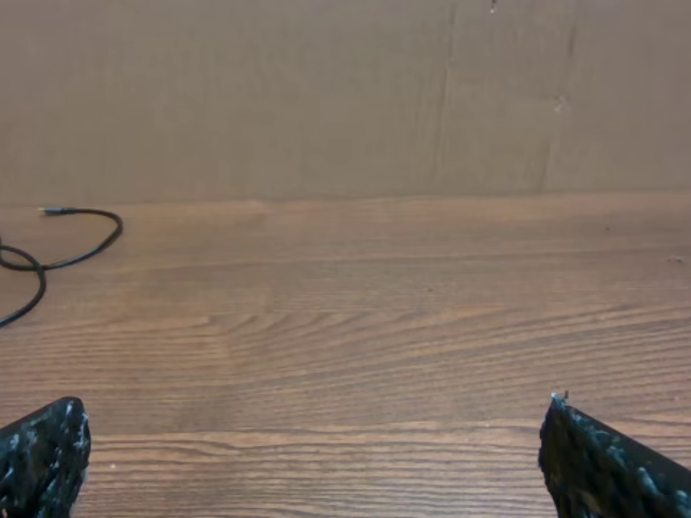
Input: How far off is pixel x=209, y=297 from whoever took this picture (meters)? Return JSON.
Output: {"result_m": 0.423}
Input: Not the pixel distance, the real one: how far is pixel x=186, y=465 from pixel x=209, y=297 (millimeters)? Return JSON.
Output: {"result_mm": 177}
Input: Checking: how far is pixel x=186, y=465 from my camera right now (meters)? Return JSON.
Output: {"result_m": 0.273}
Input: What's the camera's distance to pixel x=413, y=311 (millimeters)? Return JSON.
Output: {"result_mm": 410}
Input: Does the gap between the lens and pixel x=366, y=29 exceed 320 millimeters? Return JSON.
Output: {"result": true}
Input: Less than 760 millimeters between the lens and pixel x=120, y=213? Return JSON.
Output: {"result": true}
